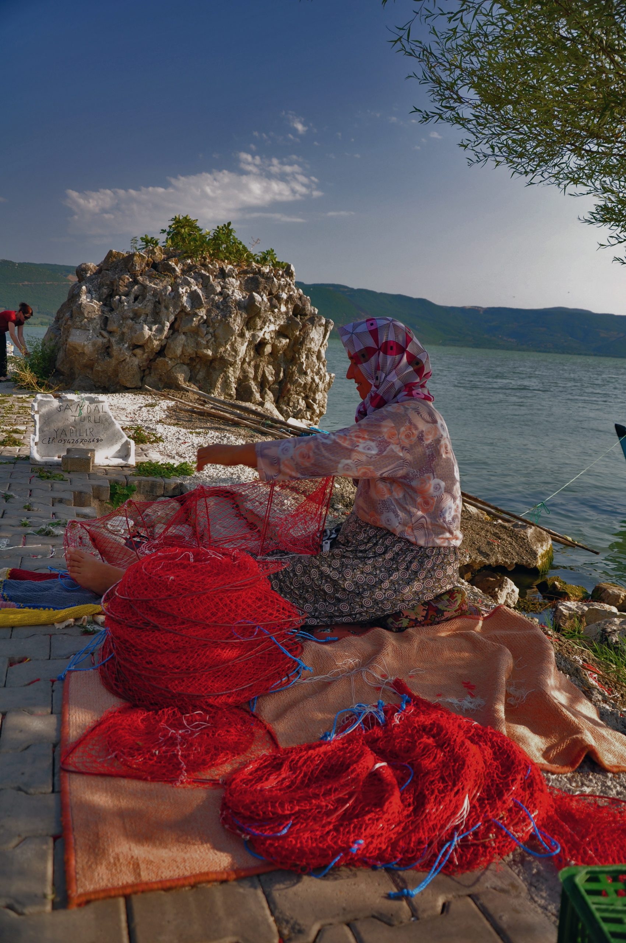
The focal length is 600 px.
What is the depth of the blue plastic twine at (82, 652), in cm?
292.8
